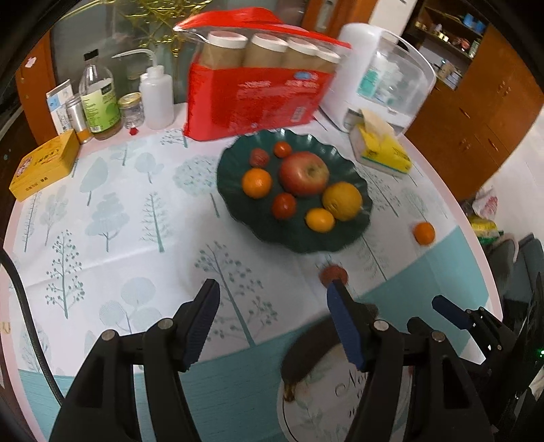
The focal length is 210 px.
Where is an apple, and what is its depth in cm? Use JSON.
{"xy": [303, 175], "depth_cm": 25.4}
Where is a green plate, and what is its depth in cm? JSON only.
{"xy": [291, 232], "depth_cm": 26.6}
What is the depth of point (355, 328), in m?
0.074
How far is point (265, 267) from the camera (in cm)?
24.4
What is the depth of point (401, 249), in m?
0.305
